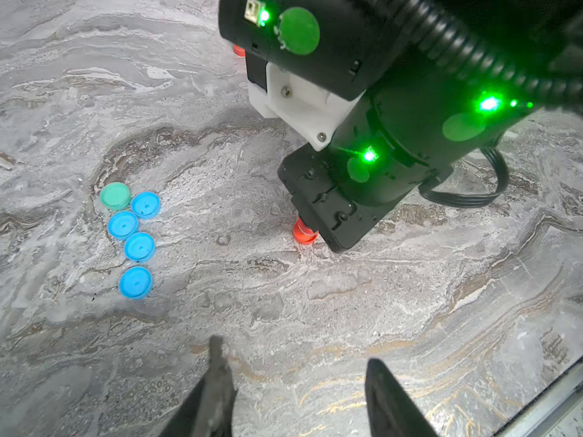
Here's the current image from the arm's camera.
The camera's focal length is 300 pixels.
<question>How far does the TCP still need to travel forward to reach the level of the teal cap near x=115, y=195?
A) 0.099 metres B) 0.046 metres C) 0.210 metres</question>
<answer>C</answer>
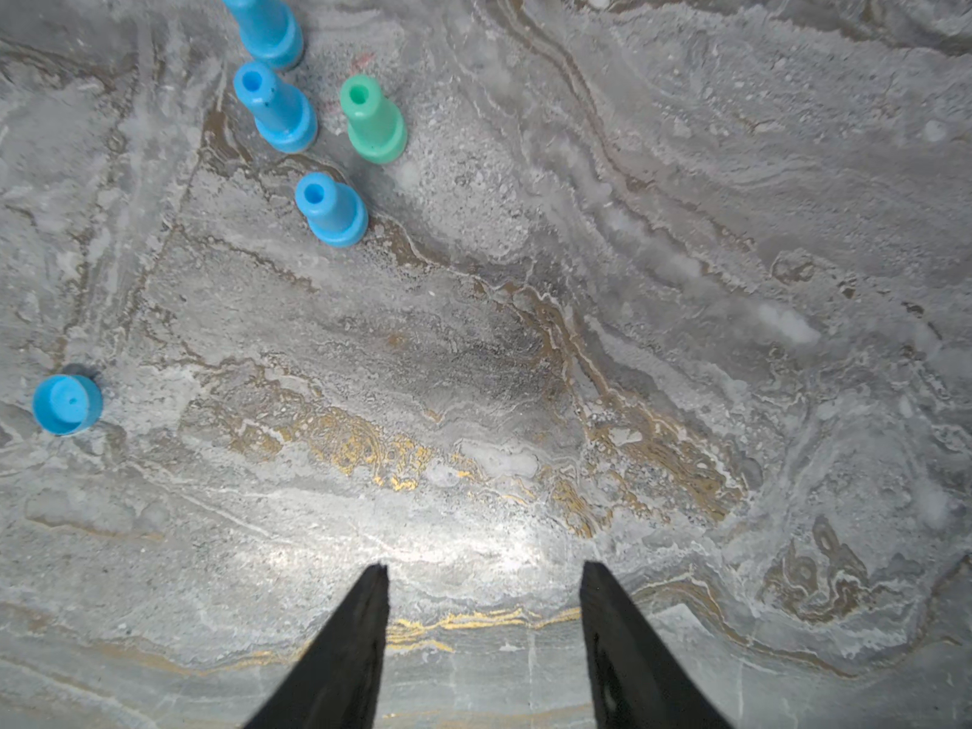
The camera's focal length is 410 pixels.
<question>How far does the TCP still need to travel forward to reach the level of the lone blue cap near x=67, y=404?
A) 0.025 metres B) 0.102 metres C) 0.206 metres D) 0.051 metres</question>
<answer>B</answer>
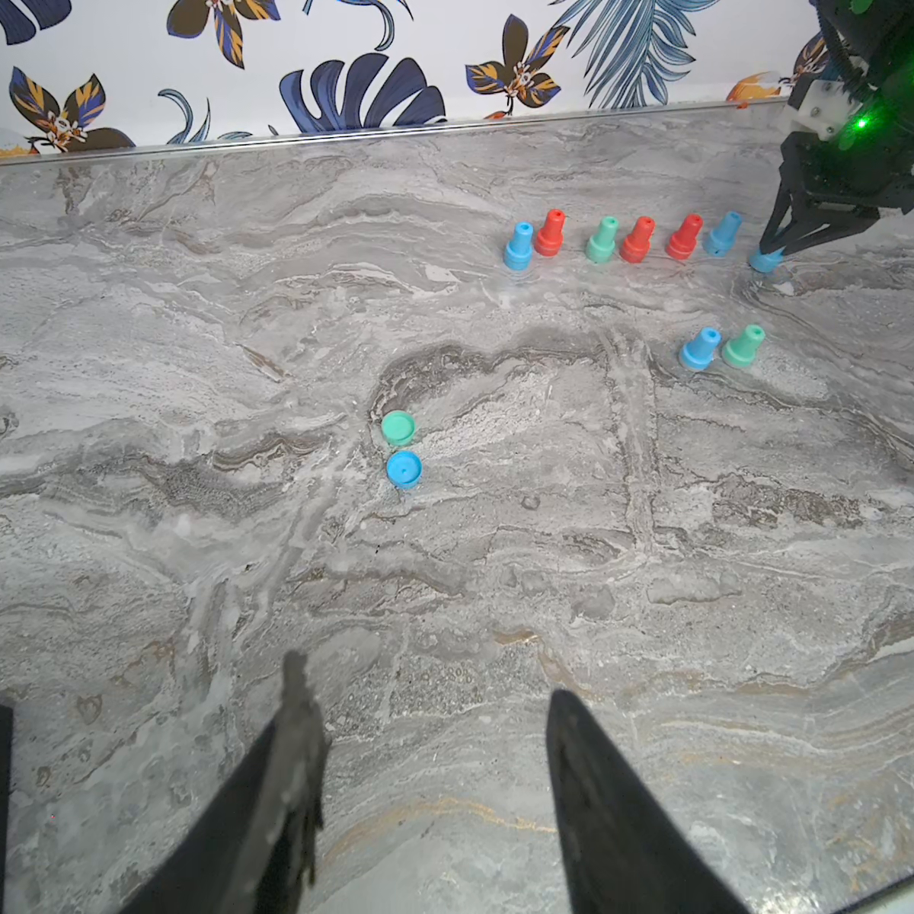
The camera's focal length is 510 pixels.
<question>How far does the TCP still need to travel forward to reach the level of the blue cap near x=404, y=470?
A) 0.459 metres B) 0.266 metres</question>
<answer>B</answer>
